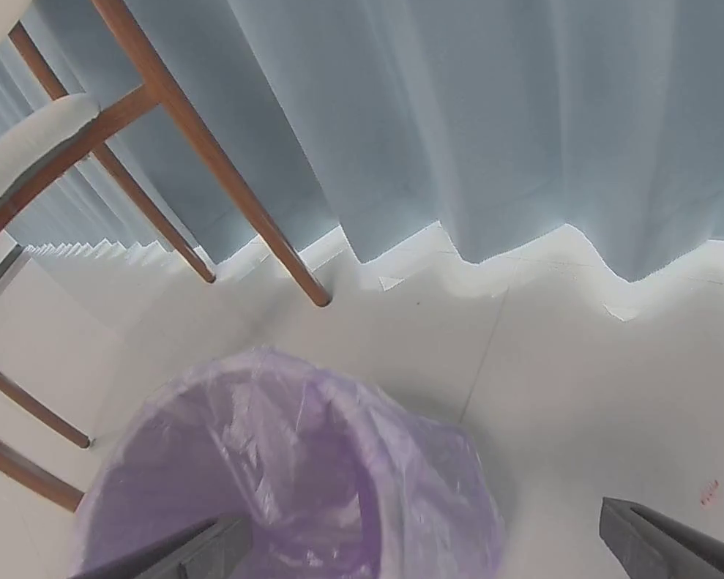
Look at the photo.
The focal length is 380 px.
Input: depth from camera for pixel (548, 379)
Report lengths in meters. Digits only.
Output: 0.387
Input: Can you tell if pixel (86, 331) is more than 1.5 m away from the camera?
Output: No.
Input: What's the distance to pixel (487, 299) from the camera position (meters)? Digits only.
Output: 0.502
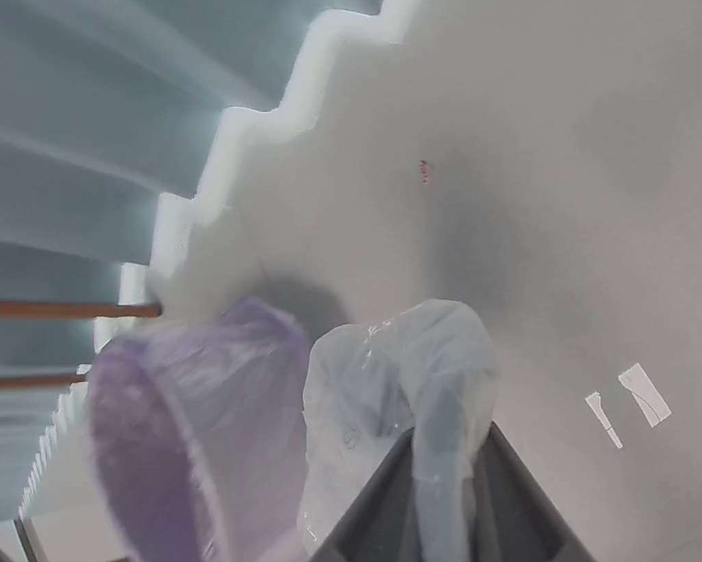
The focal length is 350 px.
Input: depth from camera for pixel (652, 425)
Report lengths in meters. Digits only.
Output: 0.247
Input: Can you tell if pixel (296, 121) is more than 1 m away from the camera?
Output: No.
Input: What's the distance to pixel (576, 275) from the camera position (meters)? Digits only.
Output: 0.300
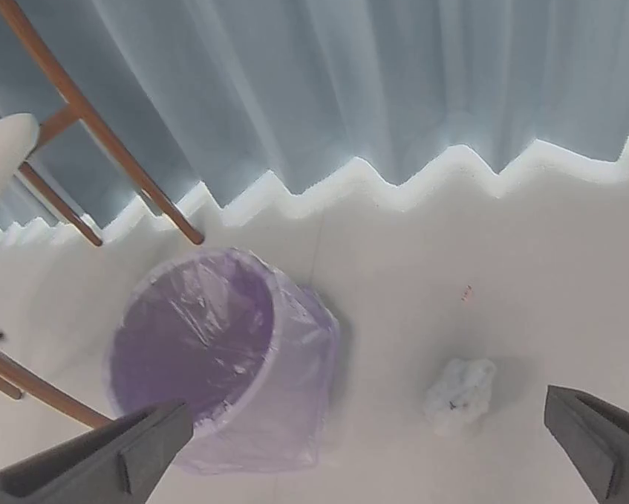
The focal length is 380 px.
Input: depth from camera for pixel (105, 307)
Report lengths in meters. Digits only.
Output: 0.830
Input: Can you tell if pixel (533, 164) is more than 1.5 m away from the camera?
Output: No.
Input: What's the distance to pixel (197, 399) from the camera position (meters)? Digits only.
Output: 0.472
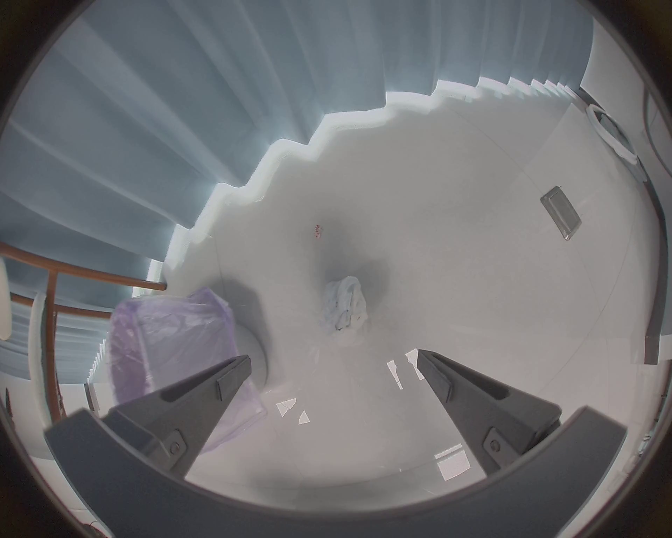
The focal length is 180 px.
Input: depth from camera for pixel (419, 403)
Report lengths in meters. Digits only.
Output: 0.247
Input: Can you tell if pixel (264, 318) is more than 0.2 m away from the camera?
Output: Yes.
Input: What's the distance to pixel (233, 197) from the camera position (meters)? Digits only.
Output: 0.484
